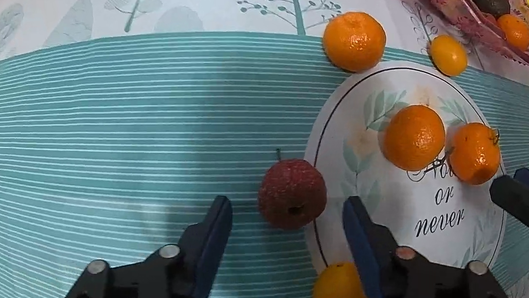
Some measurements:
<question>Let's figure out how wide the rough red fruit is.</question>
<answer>roughly 3.2 cm</answer>
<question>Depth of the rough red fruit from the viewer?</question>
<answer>roughly 11.1 cm</answer>
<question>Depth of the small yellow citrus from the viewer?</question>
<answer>roughly 10.2 cm</answer>
